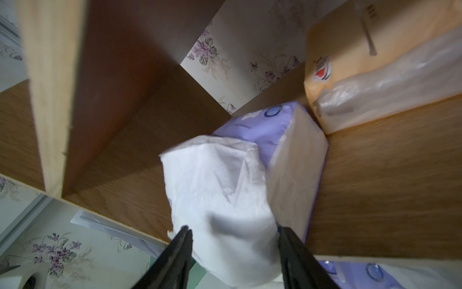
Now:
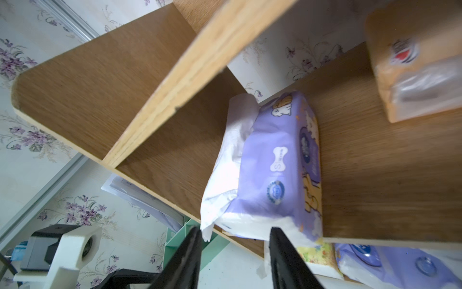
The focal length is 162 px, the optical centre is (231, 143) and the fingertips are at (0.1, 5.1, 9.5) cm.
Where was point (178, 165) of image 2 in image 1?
[136, 187]
